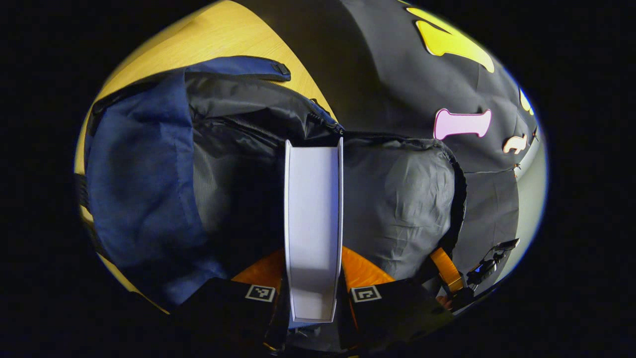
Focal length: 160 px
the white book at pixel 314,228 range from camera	91 mm
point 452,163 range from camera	165 mm
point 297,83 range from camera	298 mm
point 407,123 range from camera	453 mm
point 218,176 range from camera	112 mm
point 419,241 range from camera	162 mm
